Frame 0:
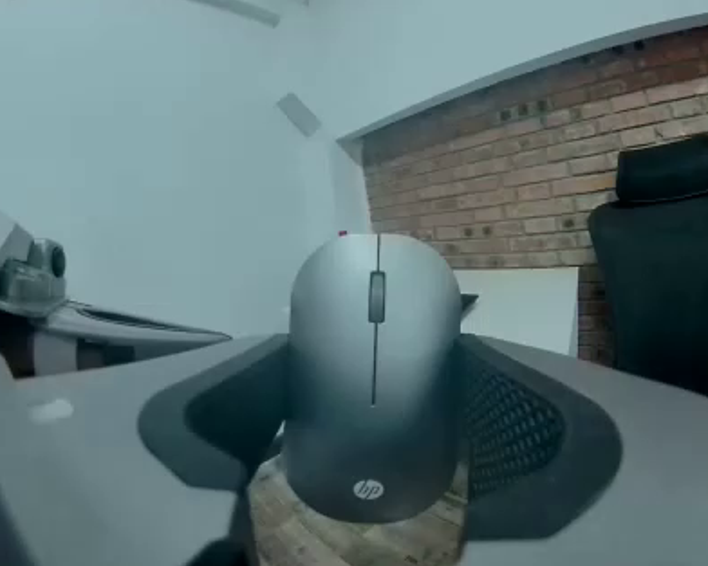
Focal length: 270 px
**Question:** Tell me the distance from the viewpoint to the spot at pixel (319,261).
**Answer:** Close to 97 mm.

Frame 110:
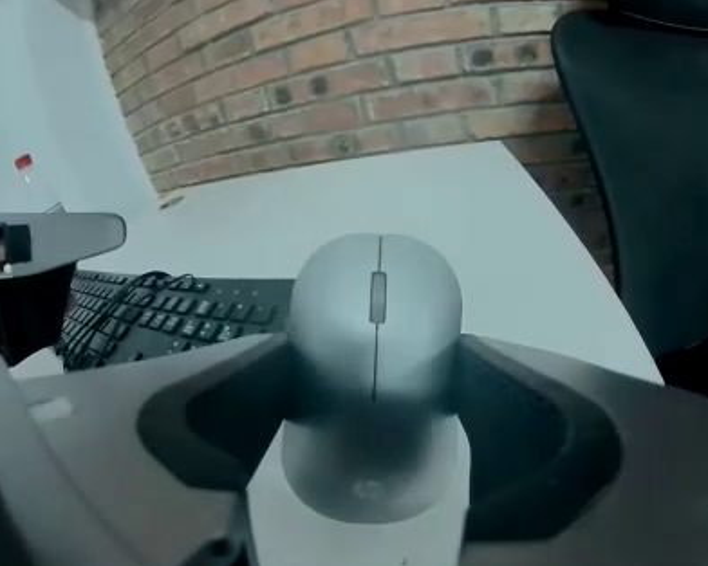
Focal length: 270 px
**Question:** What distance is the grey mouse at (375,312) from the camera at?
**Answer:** 86 mm or so.

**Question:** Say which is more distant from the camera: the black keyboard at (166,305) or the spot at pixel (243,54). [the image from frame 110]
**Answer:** The spot at pixel (243,54) is further away.

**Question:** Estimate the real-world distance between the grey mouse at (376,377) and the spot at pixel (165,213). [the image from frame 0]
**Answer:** My estimate is 1055 mm.

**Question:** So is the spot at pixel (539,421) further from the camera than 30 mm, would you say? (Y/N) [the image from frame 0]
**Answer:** Y

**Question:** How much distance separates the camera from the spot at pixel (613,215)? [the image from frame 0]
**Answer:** Its depth is about 538 mm.

